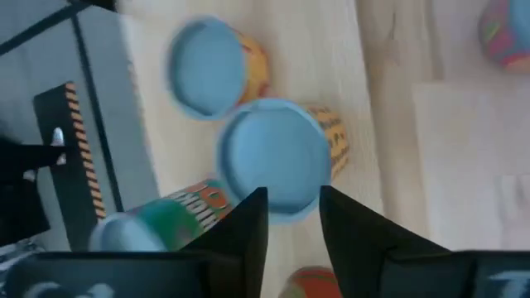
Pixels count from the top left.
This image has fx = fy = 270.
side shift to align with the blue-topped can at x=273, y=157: left by 0.3 inches
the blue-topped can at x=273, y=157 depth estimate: 5.7 inches
